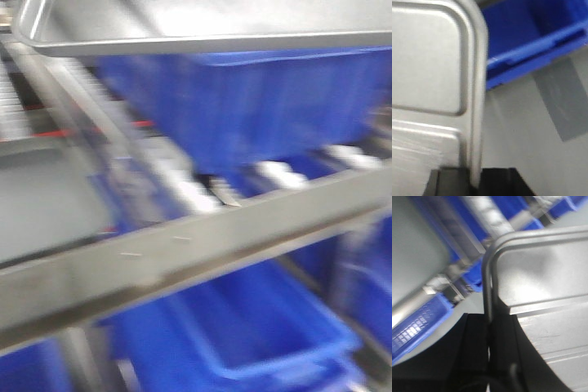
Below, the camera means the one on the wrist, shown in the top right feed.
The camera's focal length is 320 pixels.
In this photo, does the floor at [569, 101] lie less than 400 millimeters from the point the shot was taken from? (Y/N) N
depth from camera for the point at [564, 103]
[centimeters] roughly 104.3 centimeters
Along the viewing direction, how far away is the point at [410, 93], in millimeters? roughly 114 millimeters
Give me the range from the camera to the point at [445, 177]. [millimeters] roughly 108 millimeters
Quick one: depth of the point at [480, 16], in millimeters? roughly 113 millimeters
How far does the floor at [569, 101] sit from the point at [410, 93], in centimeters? roughly 98.4 centimeters
